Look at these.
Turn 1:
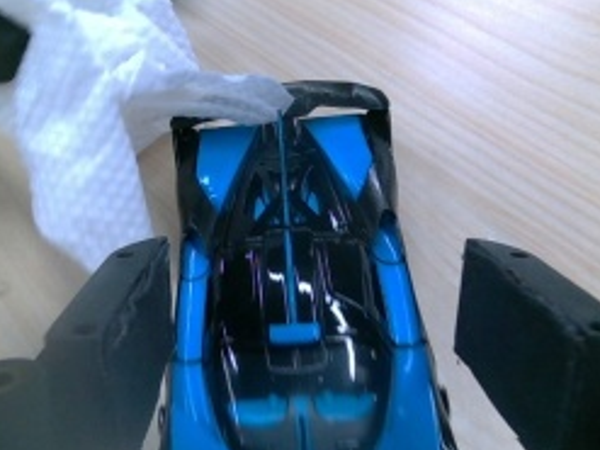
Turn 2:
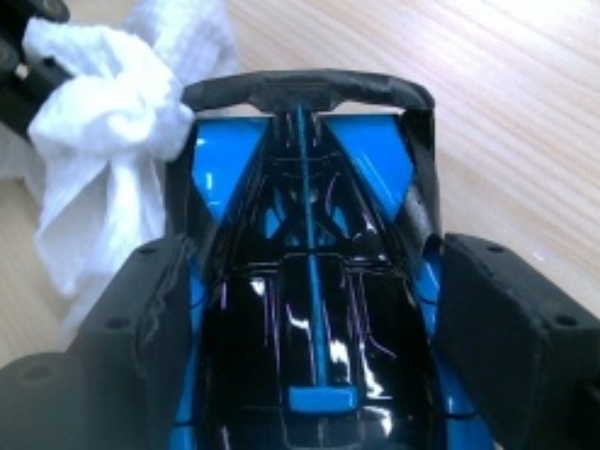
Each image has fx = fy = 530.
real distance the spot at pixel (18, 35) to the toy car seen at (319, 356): 12.0 centimetres
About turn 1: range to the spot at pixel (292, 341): 12.2 centimetres
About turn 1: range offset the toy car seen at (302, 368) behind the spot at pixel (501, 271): 4.2 centimetres
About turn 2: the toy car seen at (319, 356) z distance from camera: 9.2 centimetres
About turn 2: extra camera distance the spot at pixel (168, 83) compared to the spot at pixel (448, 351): 3.3 centimetres
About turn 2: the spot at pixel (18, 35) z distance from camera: 14.0 centimetres
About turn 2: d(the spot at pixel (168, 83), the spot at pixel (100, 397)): 8.1 centimetres
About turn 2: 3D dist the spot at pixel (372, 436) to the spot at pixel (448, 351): 1.9 centimetres
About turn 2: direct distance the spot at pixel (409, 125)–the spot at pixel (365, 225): 3.9 centimetres
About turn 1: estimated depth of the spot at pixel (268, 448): 11.3 centimetres
